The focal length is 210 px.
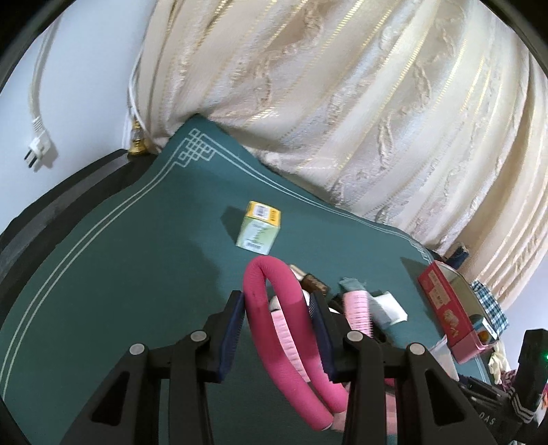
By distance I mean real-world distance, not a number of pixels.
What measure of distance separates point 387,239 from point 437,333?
0.285 metres

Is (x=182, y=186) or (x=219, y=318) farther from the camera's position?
(x=182, y=186)

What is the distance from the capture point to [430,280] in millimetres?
356

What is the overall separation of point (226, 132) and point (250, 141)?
58 millimetres

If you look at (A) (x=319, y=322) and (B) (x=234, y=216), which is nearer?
(A) (x=319, y=322)

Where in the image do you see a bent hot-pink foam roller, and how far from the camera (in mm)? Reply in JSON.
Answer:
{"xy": [260, 309], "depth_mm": 109}

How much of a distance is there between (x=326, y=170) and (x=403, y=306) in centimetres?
32.4

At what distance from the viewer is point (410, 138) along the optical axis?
0.375 meters

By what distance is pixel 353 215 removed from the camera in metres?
0.538

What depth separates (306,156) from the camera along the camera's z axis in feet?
1.520

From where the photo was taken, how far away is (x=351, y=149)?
0.436 meters

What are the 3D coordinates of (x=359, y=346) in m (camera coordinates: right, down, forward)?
(0.032, 0.045, 0.063)

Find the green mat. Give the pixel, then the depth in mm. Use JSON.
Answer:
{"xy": [136, 274], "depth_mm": 187}

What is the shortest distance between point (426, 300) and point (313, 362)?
0.396m

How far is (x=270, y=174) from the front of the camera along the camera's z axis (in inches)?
19.44

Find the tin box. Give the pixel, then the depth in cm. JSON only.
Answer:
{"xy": [442, 302], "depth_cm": 30.2}

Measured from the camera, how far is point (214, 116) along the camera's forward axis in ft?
1.258

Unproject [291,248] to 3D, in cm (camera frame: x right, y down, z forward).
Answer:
(2.7, 4.0, 32.4)

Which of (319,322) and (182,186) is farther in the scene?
(182,186)

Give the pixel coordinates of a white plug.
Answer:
[38, 151]

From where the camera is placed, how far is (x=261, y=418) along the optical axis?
114 mm
